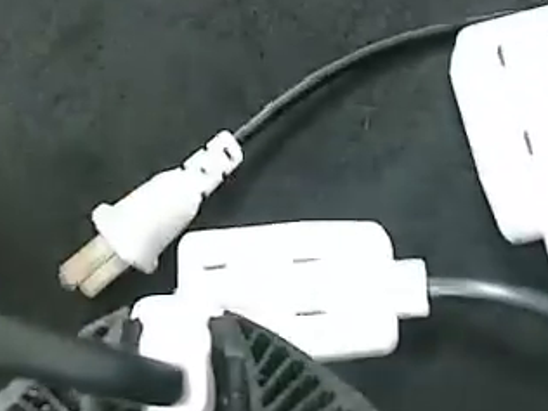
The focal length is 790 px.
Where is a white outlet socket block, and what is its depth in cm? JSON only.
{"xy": [287, 287], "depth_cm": 17.3}
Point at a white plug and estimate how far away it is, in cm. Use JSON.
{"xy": [177, 332], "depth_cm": 12.7}
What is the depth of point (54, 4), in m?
0.226
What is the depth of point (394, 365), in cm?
19.1
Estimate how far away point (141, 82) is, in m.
0.216
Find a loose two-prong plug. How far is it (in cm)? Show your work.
Pixel: (146, 215)
Edge pixels: (59, 277), (227, 176)
Span in pixels = sqrt((227 - 59)**2 + (277 - 176)**2) = 196 px
Actual span ~ 4.8 cm
Depth = focal length * actual span / span in pixels = 790 * 4.8 / 196 = 19.3 cm
